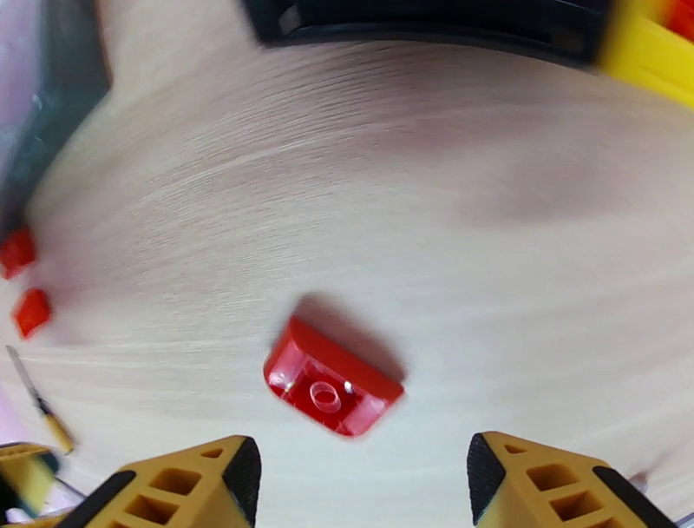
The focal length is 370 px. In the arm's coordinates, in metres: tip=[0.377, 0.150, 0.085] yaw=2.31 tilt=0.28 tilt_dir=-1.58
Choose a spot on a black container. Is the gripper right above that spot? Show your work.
Black container: pixel (415, 23)
Going straight down, the gripper lands at: (397, 335)
Offset right in the picture ≈ 0.010 m
Offset up in the picture ≈ 0.119 m
Picture right, in the arm's axes = (cos(yaw), sin(yaw)) = (cos(2.31), sin(2.31)) = (-0.674, 0.739)
Picture up, in the arm's axes = (-sin(yaw), cos(yaw)) = (-0.739, -0.674)
Move = offset right * picture right + offset up * picture up = 0.010 * (-0.674, 0.739) + 0.119 * (-0.739, -0.674) = (-0.095, -0.073) m
Goal = tip + move = (0.377, 0.150) + (-0.095, -0.073) = (0.282, 0.077) m
Distance to move = sqrt((-0.095)^2 + (-0.073)^2) = 0.120 m
Lined up (within 0.02 m)? 0.120 >= 0.02, so no
